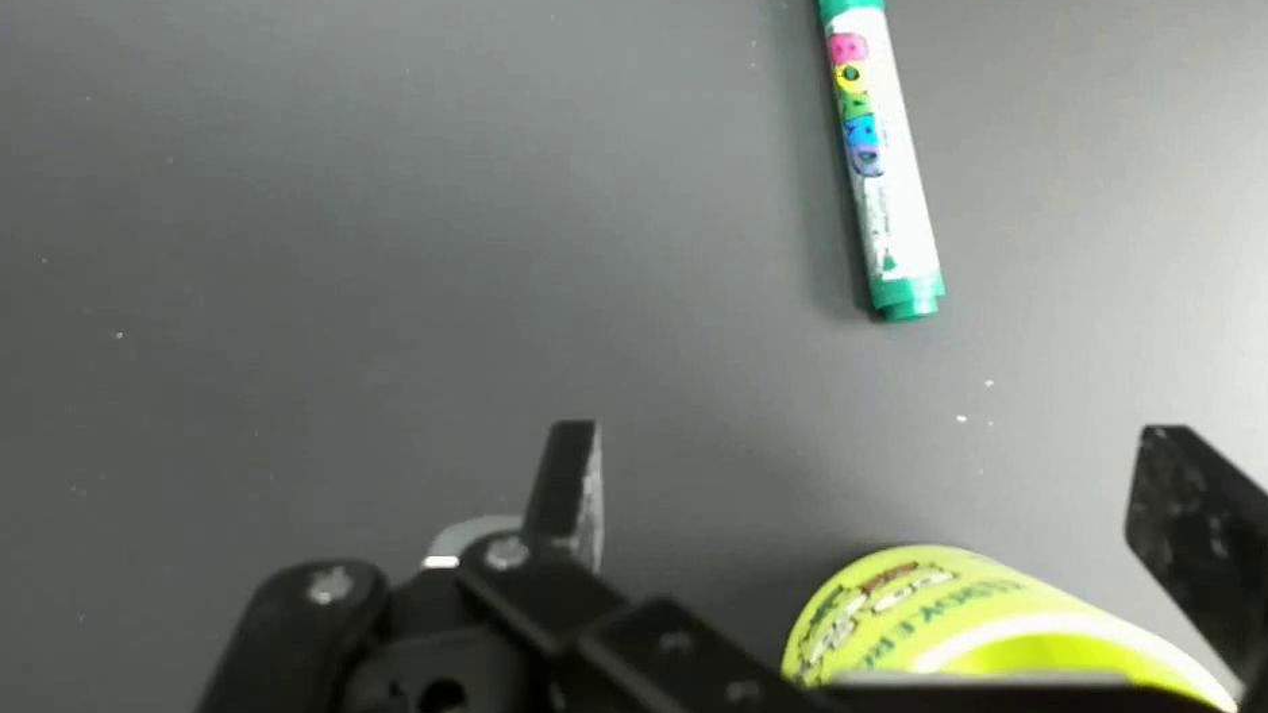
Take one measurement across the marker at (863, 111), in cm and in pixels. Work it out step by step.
Real span ≈ 1.9 cm
Opposite edges: (837, 117), (905, 104)
Span in the image = √((905 - 837)² + (117 - 104)²) = 69 px
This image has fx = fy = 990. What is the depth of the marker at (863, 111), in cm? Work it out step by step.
Depth = focal length · real span / span in the image = 990 · 1.9 / 69 = 27.3 cm
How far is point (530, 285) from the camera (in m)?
0.286
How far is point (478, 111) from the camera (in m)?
0.288
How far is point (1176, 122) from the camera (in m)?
0.291
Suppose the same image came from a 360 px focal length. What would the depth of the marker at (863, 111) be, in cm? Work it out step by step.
Depth = focal length · real span / span in the image = 360 · 1.9 / 69 = 9.9 cm
